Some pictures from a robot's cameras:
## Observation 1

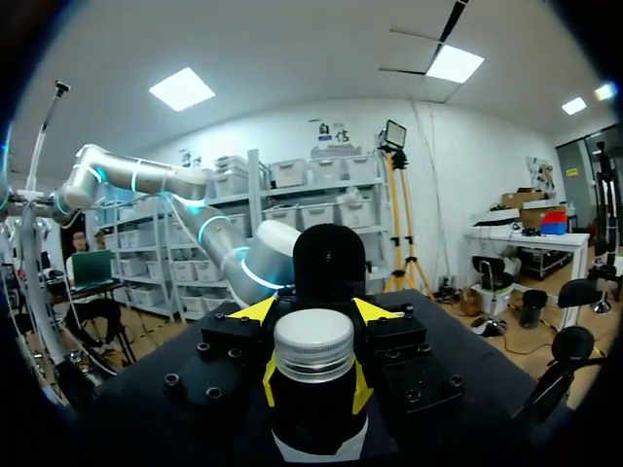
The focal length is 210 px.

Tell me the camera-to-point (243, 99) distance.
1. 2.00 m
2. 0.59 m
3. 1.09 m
1
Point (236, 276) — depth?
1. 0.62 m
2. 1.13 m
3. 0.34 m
3
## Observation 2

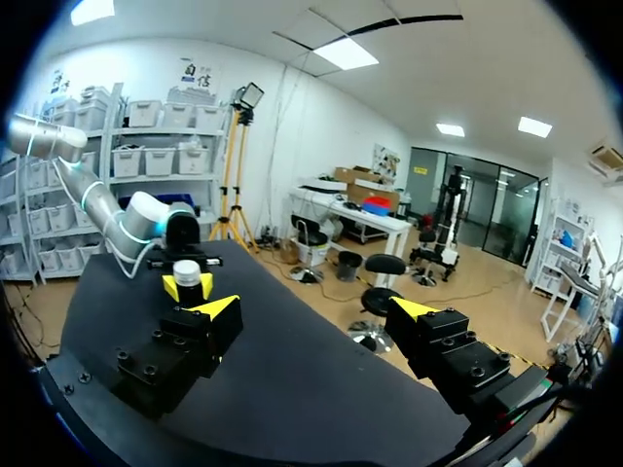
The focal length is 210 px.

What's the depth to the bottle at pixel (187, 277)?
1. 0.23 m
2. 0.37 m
1
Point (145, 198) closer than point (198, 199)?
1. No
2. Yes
2
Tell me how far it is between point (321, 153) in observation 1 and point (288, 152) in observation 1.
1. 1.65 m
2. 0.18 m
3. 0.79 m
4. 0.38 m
4
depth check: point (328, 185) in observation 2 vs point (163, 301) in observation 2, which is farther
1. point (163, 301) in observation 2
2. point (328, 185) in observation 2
2
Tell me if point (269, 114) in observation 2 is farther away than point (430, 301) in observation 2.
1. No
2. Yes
2
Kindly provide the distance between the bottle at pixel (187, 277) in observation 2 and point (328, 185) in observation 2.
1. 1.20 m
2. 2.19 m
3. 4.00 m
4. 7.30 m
2
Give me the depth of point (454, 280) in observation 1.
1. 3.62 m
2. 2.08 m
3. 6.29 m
2
